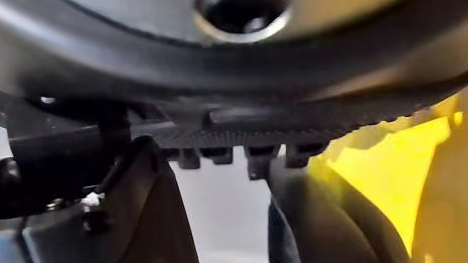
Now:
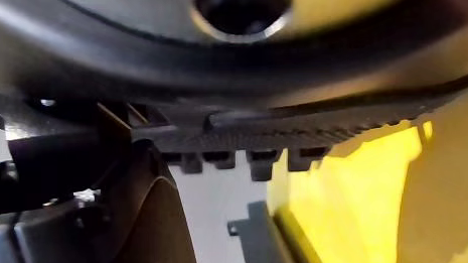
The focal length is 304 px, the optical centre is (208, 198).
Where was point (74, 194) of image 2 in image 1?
on the gripper
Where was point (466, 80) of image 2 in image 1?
on the gripper
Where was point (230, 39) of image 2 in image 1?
moved
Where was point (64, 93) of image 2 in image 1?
on the gripper
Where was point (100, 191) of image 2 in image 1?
on the gripper
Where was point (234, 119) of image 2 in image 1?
on the gripper
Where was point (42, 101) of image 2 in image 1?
on the gripper
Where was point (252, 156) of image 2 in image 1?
on the gripper
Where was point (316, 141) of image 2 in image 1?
on the gripper
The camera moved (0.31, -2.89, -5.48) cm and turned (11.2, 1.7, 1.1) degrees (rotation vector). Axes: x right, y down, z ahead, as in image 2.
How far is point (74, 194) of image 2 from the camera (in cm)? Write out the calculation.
In image 1: it moves with the camera, so can't triangulate
Estimated depth ~ 5.4 cm
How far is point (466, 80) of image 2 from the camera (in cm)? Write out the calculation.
In image 1: it moves with the camera, so can't triangulate
Estimated depth ~ 6.1 cm
